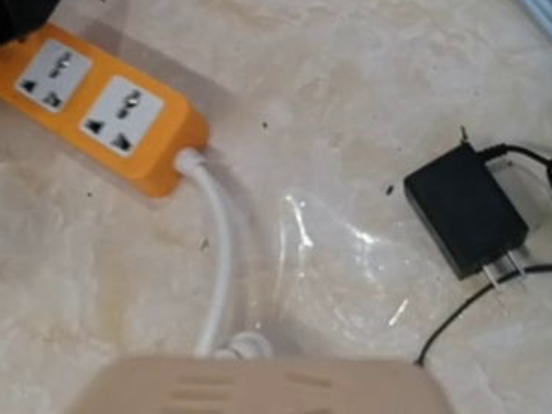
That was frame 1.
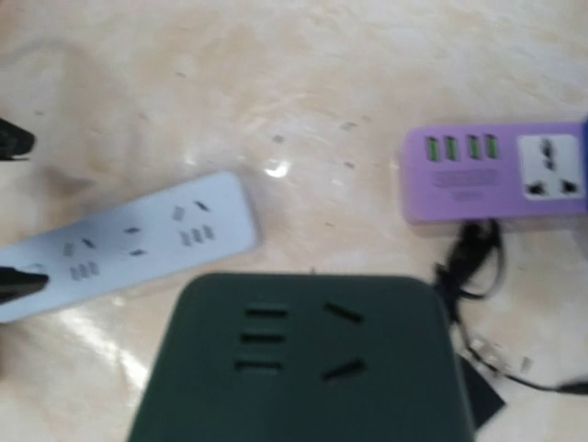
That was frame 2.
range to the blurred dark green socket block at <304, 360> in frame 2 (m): 0.075
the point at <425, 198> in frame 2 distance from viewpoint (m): 0.231
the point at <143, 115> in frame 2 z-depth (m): 0.283
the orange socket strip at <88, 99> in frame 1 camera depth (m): 0.379
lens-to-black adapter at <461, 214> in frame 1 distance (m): 0.331
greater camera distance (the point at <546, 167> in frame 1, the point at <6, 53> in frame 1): point at <6, 53> in frame 1
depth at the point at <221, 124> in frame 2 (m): 0.277
